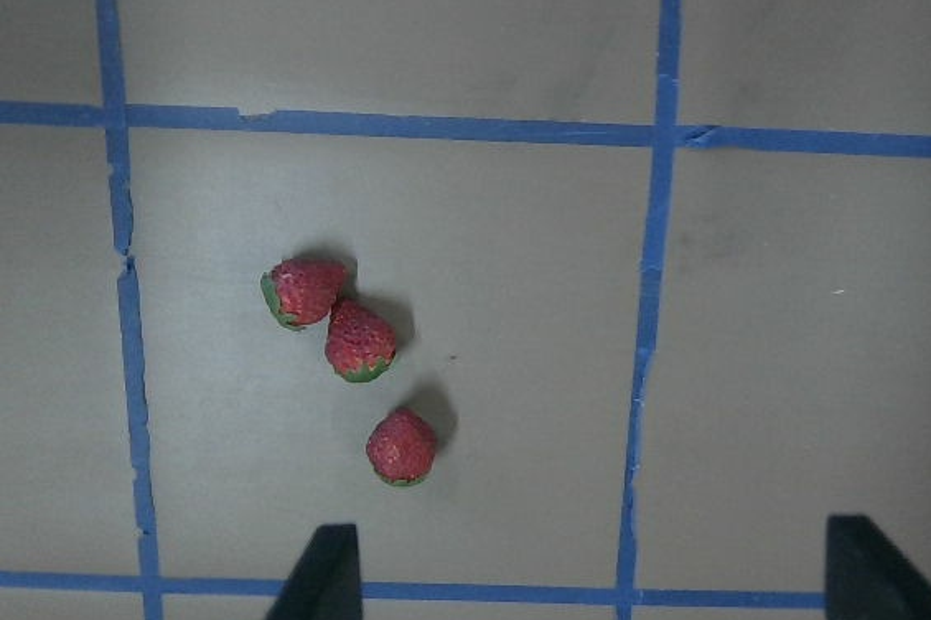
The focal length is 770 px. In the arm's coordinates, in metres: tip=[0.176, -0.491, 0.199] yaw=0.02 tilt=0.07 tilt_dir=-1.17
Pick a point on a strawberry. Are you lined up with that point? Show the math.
Strawberry: at (401, 447)
Where the gripper would land: (547, 309)
Error right in the picture ≈ -0.068 m
Error up in the picture ≈ -0.057 m
Picture right, in the arm's axes = (cos(yaw), sin(yaw)) = (cos(0.02), sin(0.02)) = (1.000, 0.020)
Picture up, in the arm's axes = (-sin(yaw), cos(yaw)) = (-0.020, 1.000)
Move = error right * picture right + error up * picture up = -0.068 * (1.000, 0.020) + (-0.057) * (-0.020, 1.000) = (-0.067, -0.058) m
New position = tip + move = (0.176, -0.491) + (-0.067, -0.058) = (0.109, -0.549) m
Length of the move = sqrt((-0.067)^2 + (-0.058)^2) = 0.089 m
Lined up (within 0.02 m)? 0.089 >= 0.02, so no
